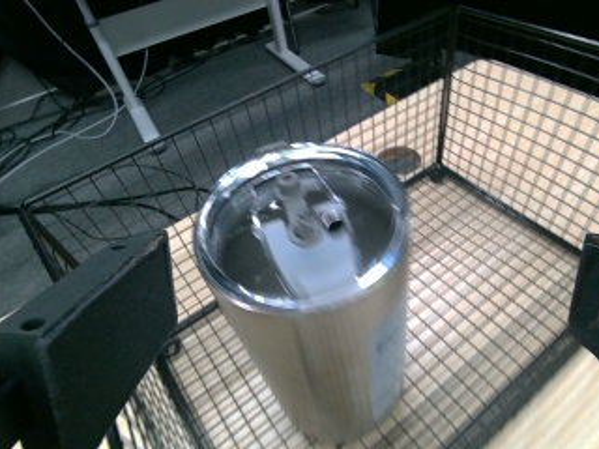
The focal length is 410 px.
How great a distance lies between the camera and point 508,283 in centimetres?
31.2

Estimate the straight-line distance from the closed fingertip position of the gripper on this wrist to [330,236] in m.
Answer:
0.034

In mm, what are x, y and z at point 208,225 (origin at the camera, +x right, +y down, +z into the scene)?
(-35, 0, 160)

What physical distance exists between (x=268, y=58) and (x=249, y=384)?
1987 millimetres

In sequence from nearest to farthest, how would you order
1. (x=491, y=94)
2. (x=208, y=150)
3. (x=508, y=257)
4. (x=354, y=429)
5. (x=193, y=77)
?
(x=354, y=429), (x=508, y=257), (x=491, y=94), (x=208, y=150), (x=193, y=77)

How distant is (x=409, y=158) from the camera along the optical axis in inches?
17.25

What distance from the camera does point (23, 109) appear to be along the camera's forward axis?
1964 millimetres

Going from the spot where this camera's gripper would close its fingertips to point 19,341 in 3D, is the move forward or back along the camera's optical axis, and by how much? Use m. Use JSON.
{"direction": "back", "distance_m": 0.055}

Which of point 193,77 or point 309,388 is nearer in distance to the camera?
point 309,388

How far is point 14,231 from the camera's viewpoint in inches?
56.96

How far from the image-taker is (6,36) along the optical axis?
1.652 meters

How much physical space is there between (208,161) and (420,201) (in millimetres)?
1256

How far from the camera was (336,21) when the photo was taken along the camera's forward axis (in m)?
2.224

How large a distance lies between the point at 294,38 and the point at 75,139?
3.680ft

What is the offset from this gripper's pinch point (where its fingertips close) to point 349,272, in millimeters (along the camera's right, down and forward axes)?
(-3, 8, 22)

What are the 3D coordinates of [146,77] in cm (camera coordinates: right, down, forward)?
(-73.5, -71.4, 203.8)

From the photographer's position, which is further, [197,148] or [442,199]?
[197,148]

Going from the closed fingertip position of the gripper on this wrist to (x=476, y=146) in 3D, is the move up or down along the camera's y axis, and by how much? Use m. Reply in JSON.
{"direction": "up", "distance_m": 0.094}

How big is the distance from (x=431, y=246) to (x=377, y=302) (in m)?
0.222

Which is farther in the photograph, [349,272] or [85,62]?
[85,62]

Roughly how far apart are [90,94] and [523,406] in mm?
2110

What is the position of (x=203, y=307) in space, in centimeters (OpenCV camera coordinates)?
(-7.9, 6.9, 34.5)

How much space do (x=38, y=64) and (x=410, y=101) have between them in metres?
1.803

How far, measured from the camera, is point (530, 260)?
0.323 metres

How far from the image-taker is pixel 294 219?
151 millimetres

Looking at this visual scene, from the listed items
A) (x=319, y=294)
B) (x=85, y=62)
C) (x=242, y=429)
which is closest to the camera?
(x=319, y=294)

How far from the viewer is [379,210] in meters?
0.154
